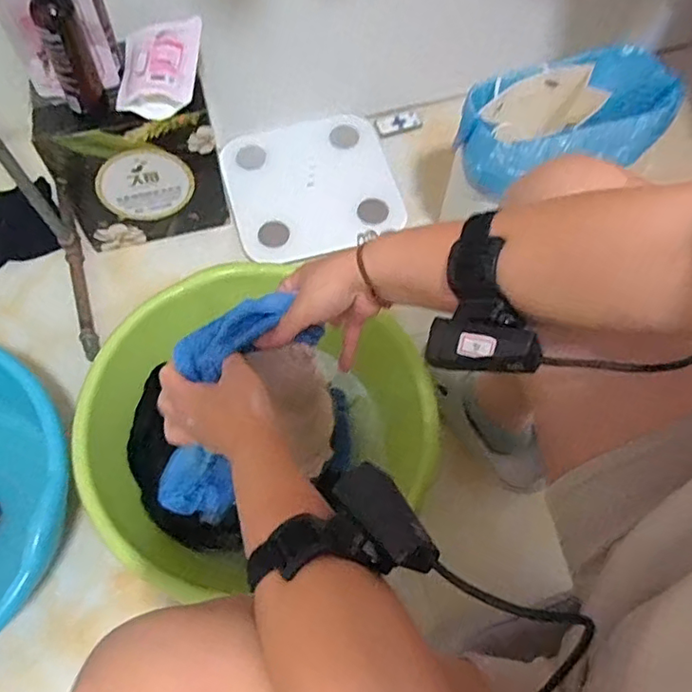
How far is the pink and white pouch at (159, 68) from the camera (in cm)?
80.7
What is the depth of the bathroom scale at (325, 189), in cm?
102.8
